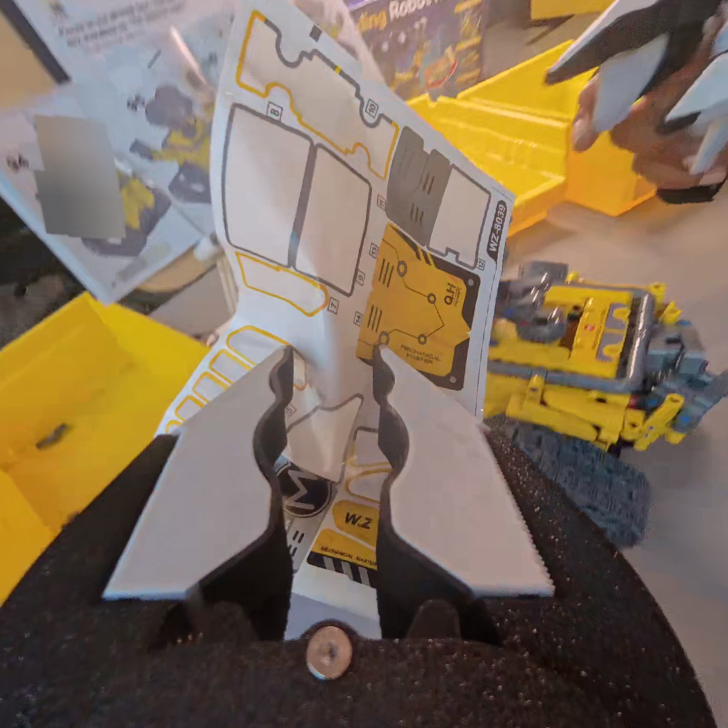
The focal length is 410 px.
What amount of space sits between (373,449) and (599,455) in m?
0.17

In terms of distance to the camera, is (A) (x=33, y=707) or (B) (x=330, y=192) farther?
(B) (x=330, y=192)

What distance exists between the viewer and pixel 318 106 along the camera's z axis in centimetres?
13.7

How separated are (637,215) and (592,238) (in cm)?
6.3

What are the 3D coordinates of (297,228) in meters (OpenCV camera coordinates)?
(-0.022, -0.043, 0.132)

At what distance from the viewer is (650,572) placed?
255mm

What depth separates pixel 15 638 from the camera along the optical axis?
0.05 m

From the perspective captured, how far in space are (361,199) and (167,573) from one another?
0.13m

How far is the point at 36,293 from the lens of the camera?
2368 millimetres

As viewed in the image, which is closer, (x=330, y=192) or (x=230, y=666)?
(x=230, y=666)

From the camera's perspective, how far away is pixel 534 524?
74 millimetres

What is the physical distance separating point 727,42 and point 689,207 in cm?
33.0

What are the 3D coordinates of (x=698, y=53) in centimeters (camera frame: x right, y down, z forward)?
(17.3, -16.1, 23.6)

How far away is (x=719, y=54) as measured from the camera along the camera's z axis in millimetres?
171

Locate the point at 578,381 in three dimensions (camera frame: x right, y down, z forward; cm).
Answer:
(11.5, 1.1, 22.8)

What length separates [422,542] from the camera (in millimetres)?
69

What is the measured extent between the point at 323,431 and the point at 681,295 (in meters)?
0.42

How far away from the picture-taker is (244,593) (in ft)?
0.21

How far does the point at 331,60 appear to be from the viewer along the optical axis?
0.459ft
